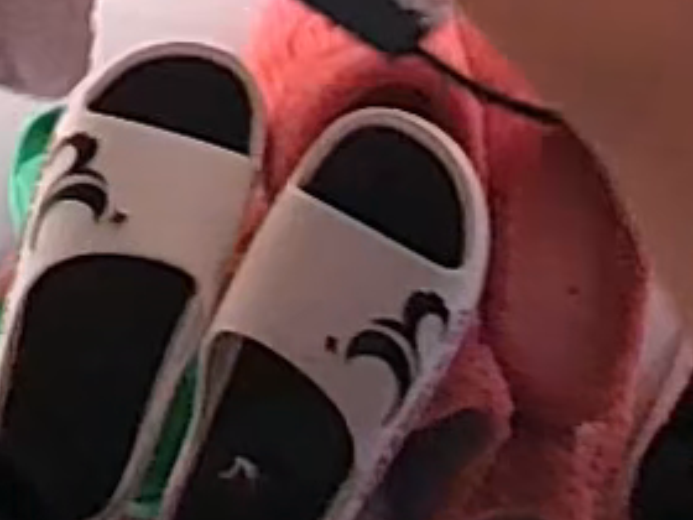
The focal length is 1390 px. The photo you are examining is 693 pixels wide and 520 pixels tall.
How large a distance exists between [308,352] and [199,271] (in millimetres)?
68

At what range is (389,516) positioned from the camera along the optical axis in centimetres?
72.6

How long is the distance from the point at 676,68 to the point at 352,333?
0.951 feet

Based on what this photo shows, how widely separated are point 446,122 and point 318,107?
0.215ft

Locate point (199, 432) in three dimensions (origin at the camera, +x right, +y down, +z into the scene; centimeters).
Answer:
(-7.1, 8.2, 66.3)

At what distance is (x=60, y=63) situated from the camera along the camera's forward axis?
0.381m

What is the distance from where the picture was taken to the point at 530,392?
0.716 m

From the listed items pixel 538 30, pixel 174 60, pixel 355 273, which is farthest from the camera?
pixel 174 60

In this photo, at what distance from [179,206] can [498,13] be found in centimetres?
30.5

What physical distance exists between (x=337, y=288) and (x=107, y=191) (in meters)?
0.117

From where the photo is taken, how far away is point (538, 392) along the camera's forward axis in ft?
2.345

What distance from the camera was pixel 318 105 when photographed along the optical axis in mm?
685

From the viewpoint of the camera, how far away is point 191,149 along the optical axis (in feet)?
2.175

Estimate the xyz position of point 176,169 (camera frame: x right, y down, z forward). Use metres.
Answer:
(-0.080, -0.043, 0.654)

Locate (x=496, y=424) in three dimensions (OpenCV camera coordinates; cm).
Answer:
(7.5, 8.3, 71.2)

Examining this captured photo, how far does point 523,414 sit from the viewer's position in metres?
0.719

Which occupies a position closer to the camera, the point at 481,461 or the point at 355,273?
the point at 355,273

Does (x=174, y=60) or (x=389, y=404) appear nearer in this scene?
(x=389, y=404)

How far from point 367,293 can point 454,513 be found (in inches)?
6.84

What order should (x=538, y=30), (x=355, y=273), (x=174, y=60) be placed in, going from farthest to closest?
1. (x=174, y=60)
2. (x=355, y=273)
3. (x=538, y=30)

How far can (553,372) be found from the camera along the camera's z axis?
710mm

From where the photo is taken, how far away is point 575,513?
28.18 inches
